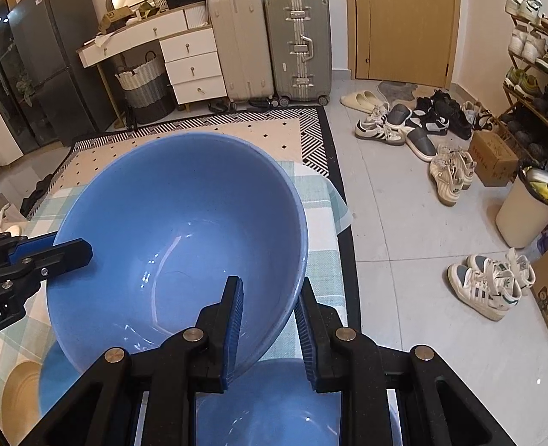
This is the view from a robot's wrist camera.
Tell me how far into the scene the spot at pixel [316, 236] sits, measured from the camera.
(A) 388 millimeters (B) 815 millimeters
Answer:
(A) 388 millimeters
Tell me how far into the scene the spot at pixel [247, 215] sits, measured from the camera.
(A) 425 millimeters (B) 199 millimeters
Answer:
(B) 199 millimeters
Tell me how far into the scene the spot at pixel [240, 226] sits, measured from the camera.
(A) 427 millimeters (B) 205 millimeters
Answer:
(B) 205 millimeters
Tell me how far into the scene the spot at pixel [113, 42] sits, measured from the camera.
(A) 2577 millimeters (B) 1252 millimeters
Answer:
(B) 1252 millimeters
Tell me how far into the scene the spot at pixel [206, 382] sits, measured from the camera.
(A) 122 millimeters (B) 65 millimeters
Answer:
(B) 65 millimeters
Tell me how far into the scene the spot at pixel [466, 256] sits, measured from the camera.
(A) 858 millimeters (B) 3326 millimeters (C) 436 millimeters (D) 1690 millimeters
Answer:
(A) 858 millimeters
